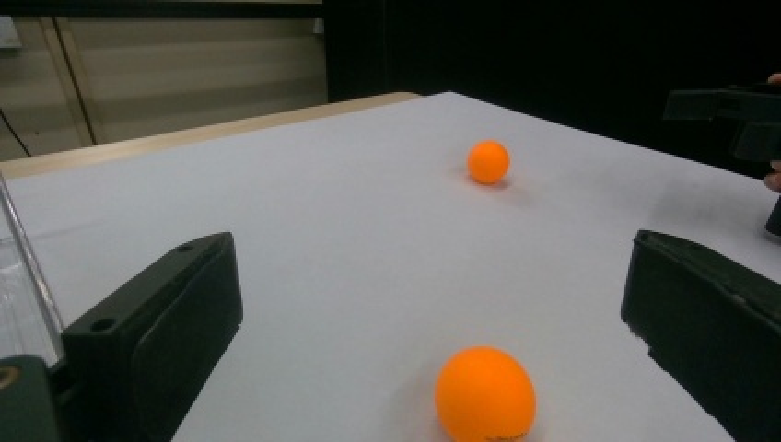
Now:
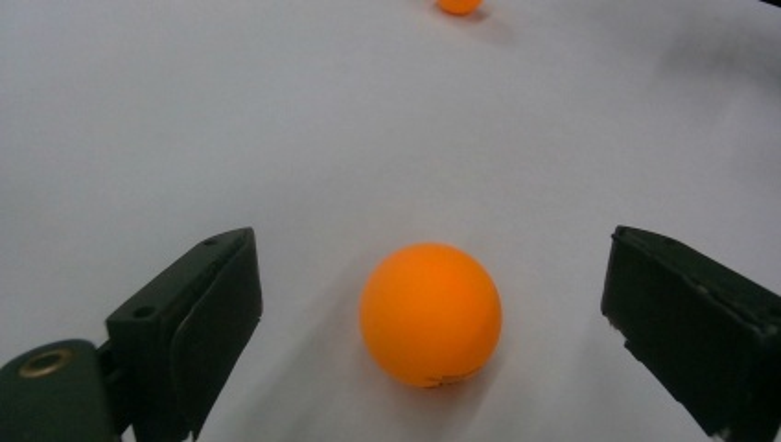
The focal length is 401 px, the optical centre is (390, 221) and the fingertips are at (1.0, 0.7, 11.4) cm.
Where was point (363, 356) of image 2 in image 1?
[438, 427]
